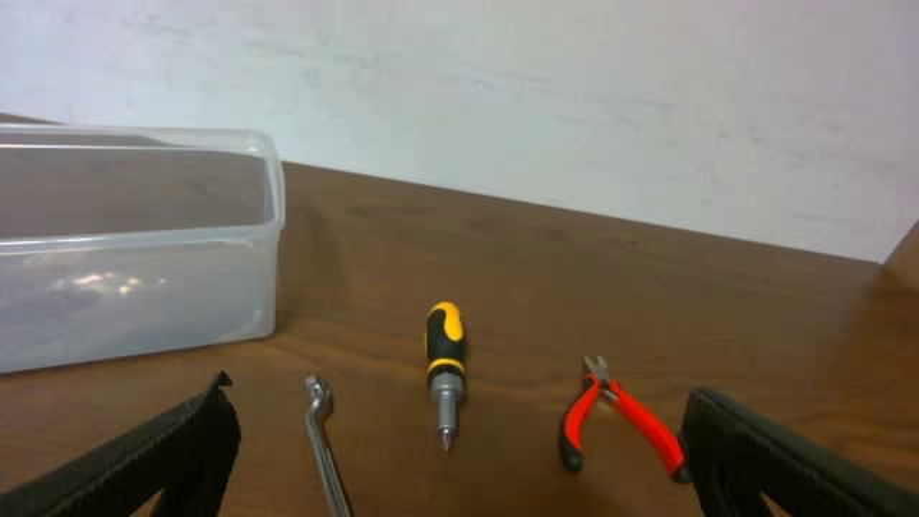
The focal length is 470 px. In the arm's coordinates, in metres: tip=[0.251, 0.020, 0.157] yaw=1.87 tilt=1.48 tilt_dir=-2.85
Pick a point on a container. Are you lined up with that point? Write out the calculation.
Container: at (141, 208)
Going straight down, the gripper lands: below the picture
Offset right in the picture ≈ -0.262 m
Offset up in the picture ≈ 0.302 m
Picture right, in the arm's axes = (cos(yaw), sin(yaw)) = (cos(1.87), sin(1.87)) = (-0.295, 0.956)
Picture up, in the arm's axes = (-sin(yaw), cos(yaw)) = (-0.956, -0.295)
Move = offset right × picture right + offset up × picture up = -0.262 × (-0.295, 0.956) + 0.302 × (-0.956, -0.295) = (-0.211, -0.340) m
Target = tip + move = (0.251, 0.020) + (-0.211, -0.340) = (0.040, -0.320) m
Distance to move = √((-0.211)² + (-0.340)²) = 0.400 m
Lined up (within 0.02 m)? 0.400 ≥ 0.02, so no
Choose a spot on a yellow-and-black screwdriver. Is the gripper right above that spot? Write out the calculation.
Yellow-and-black screwdriver: at (445, 336)
Going straight down, the gripper lands: below the picture
Offset right in the picture ≈ 0.009 m
Offset up in the picture ≈ 0.191 m
Picture right, in the arm's axes = (cos(yaw), sin(yaw)) = (cos(1.87), sin(1.87)) = (-0.295, 0.956)
Picture up, in the arm's axes = (-sin(yaw), cos(yaw)) = (-0.956, -0.295)
Move = offset right × picture right + offset up × picture up = 0.009 × (-0.295, 0.956) + 0.191 × (-0.956, -0.295) = (-0.185, -0.048) m
Target = tip + move = (0.251, 0.020) + (-0.185, -0.048) = (0.066, -0.028) m
Distance to move = √((-0.185)² + (-0.048)²) = 0.191 m
Lined up (within 0.02 m)? 0.191 ≥ 0.02, so no
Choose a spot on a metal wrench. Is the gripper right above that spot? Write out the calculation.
Metal wrench: at (318, 387)
Going straight down, the gripper lands: below the picture
Offset right in the picture ≈ -0.072 m
Offset up in the picture ≈ 0.156 m
Picture right, in the arm's axes = (cos(yaw), sin(yaw)) = (cos(1.87), sin(1.87)) = (-0.295, 0.956)
Picture up, in the arm's axes = (-sin(yaw), cos(yaw)) = (-0.956, -0.295)
Move = offset right × picture right + offset up × picture up = -0.072 × (-0.295, 0.956) + 0.156 × (-0.956, -0.295) = (-0.128, -0.115) m
Target = tip + move = (0.251, 0.020) + (-0.128, -0.115) = (0.123, -0.095) m
Distance to move = √((-0.128)² + (-0.115)²) = 0.172 m
Lined up (within 0.02 m)? 0.172 ≥ 0.02, so no
